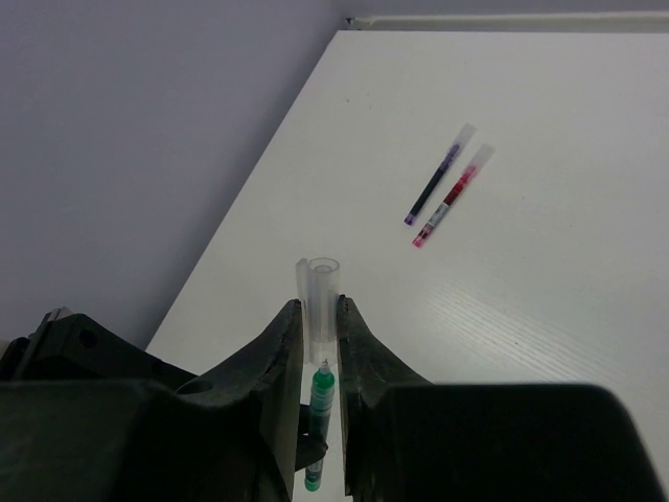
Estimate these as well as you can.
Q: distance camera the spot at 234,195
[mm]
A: About 755 mm
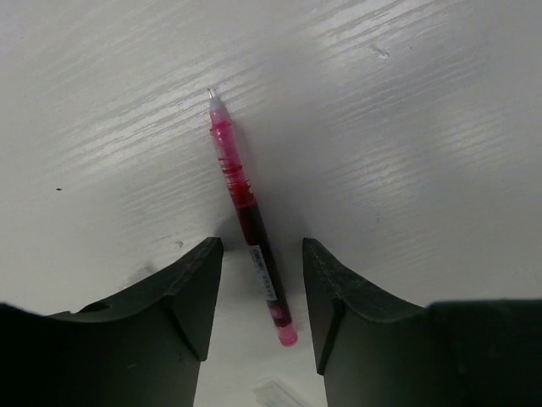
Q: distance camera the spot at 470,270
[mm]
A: About 149 mm
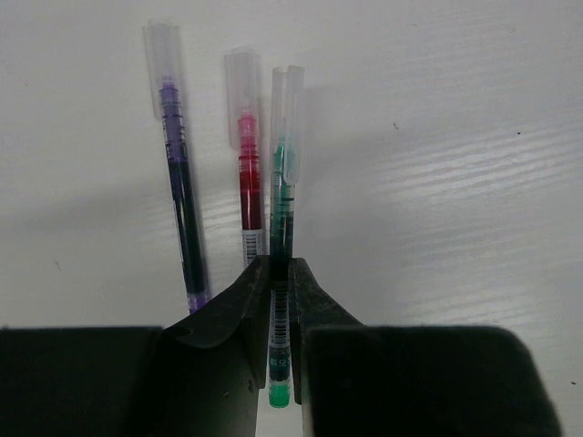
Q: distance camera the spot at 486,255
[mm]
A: About 165 mm
